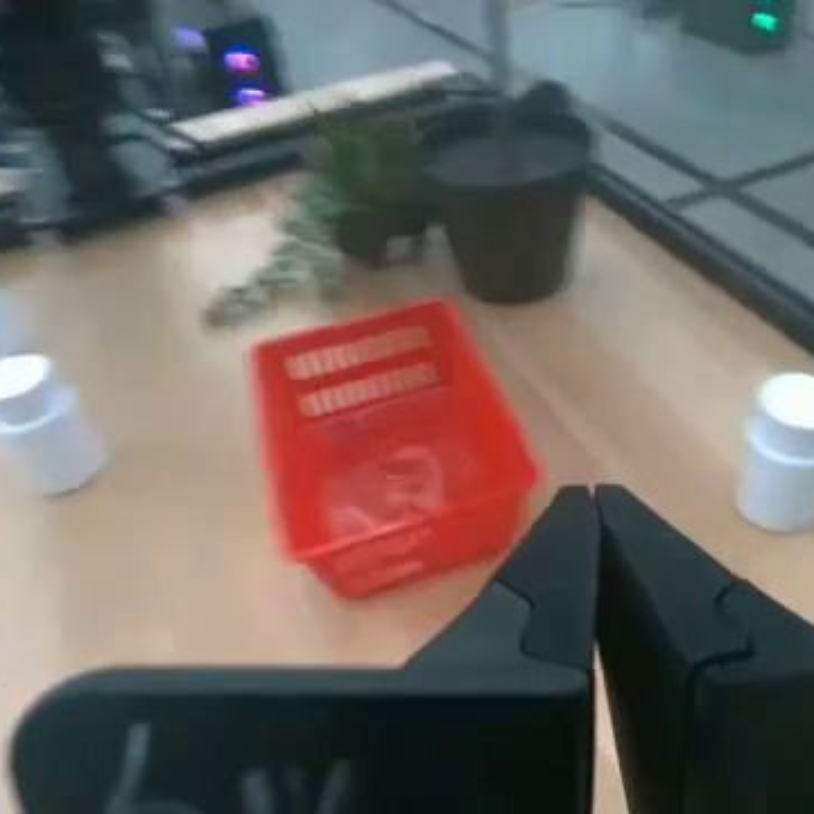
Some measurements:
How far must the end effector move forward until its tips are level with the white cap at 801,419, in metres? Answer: 0.200 m from the fingertips.
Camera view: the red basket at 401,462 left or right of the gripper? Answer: Left.
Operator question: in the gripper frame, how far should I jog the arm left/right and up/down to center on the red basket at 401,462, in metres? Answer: It's 0.072 m left and 0.115 m down in the gripper's frame.
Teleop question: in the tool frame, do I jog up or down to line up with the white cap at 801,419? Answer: In the gripper's own frame, the vertical direction toward the white cap at 801,419 is down.
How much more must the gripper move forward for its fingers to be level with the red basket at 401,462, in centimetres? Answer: 27.0 cm forward.
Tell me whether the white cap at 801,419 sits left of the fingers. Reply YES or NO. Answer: NO
